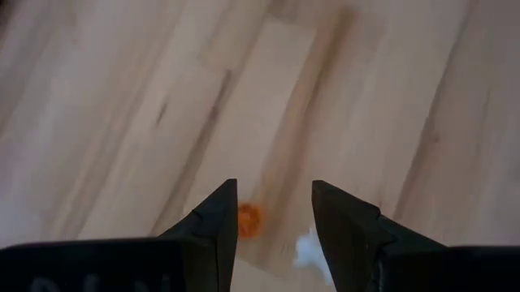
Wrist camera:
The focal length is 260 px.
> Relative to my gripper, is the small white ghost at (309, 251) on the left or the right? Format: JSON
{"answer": "right"}
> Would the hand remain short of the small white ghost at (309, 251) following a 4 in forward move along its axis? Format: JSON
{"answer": false}
